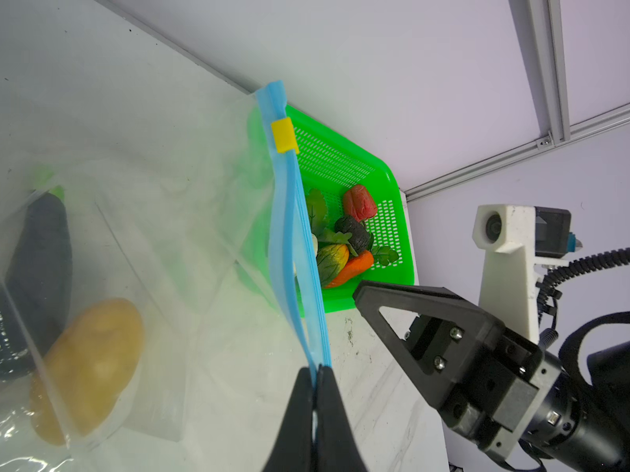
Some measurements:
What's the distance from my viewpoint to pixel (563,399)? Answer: 17.4 cm
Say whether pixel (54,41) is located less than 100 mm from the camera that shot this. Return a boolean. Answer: false
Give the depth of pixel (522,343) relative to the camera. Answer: 16.1 cm
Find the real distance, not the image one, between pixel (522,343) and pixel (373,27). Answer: 41.2 cm
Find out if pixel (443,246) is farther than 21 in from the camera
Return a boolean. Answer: true
